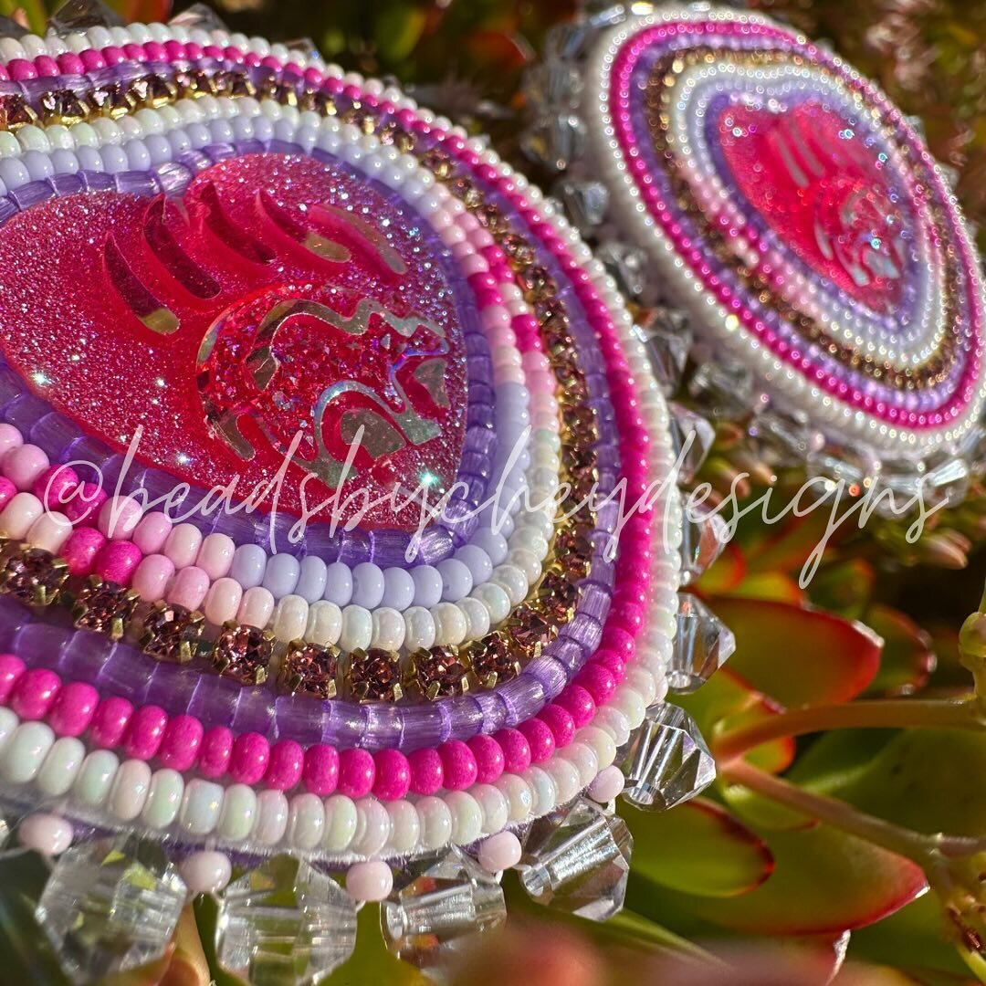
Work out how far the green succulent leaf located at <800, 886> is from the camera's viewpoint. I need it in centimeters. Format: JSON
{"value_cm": 8.5}

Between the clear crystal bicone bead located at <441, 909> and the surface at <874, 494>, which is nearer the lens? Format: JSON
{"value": "clear crystal bicone bead located at <441, 909>"}

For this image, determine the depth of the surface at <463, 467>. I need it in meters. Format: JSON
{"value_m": 0.078}

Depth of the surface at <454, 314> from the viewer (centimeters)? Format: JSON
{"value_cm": 8.2}

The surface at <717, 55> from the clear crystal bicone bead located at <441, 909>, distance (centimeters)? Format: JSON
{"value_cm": 6.0}

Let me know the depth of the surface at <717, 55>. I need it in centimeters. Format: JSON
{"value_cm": 10.2}

